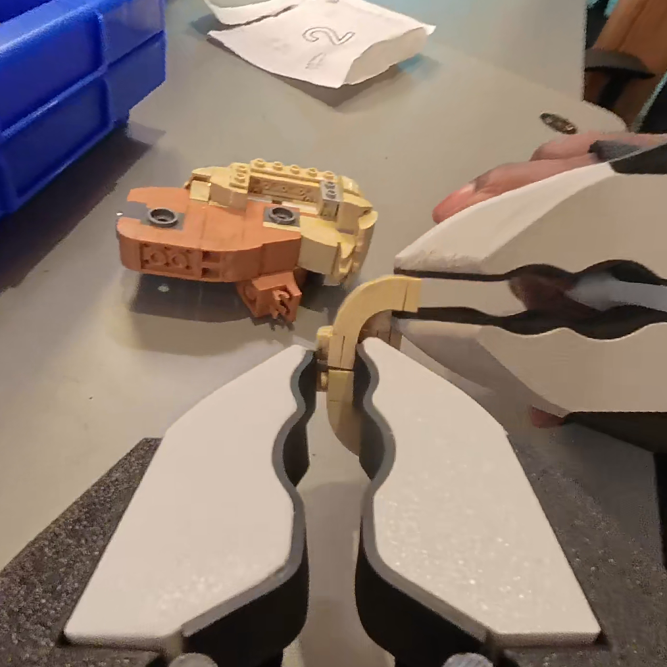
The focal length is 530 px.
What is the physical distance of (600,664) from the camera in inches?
2.22

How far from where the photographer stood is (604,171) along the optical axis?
0.133 meters

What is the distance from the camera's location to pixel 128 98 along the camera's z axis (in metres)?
0.278

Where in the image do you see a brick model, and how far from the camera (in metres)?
[243, 235], 0.221 metres

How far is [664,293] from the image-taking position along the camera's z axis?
166mm

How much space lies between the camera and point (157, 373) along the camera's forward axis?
0.209 m

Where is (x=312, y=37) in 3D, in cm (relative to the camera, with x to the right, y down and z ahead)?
(-1.7, -23.7, 46.3)

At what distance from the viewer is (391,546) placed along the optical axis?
0.071m

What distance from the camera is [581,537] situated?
0.238 ft

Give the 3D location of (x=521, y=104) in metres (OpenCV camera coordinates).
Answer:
(0.168, -0.198, 0.494)

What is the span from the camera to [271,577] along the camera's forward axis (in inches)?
2.65
